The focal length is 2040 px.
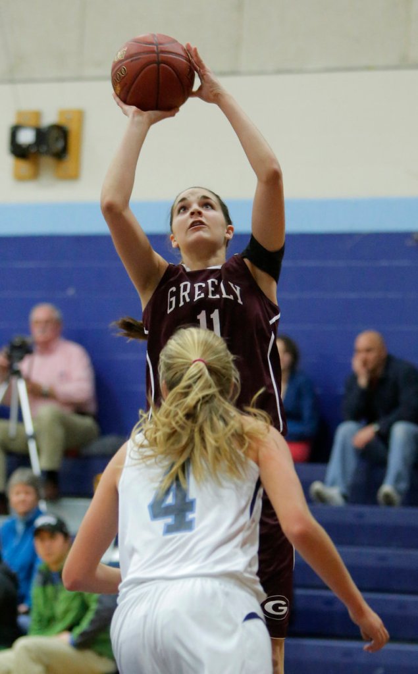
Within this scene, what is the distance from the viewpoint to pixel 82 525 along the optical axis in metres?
5.48

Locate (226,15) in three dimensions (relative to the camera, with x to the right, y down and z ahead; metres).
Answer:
(0.15, -2.79, 17.73)

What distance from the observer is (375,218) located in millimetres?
16937

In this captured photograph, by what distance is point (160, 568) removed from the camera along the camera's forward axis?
17.0 feet

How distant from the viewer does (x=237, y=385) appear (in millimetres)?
6262

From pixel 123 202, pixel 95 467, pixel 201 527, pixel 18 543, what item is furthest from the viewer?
pixel 95 467

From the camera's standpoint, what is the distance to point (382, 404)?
15.3m

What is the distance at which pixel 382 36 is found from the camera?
670 inches

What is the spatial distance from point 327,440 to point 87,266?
2.87 meters

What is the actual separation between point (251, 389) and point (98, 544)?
4.60 ft

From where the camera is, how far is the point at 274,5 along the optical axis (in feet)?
57.7

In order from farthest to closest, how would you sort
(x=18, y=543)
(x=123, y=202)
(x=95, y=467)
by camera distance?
1. (x=95, y=467)
2. (x=18, y=543)
3. (x=123, y=202)

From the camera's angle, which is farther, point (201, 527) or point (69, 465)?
point (69, 465)

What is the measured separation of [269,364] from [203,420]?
5.11ft

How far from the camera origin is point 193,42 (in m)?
17.7

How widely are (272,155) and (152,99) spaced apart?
0.70 metres

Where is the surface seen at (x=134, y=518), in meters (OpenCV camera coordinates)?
(-0.19, 0.48, 5.34)

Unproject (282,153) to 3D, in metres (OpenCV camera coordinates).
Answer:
(0.62, -1.55, 17.20)

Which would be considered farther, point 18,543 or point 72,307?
point 72,307

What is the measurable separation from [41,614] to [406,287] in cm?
605

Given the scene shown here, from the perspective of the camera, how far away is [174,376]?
5.63 meters

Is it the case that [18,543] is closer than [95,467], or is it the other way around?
[18,543]

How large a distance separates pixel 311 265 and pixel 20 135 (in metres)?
2.99
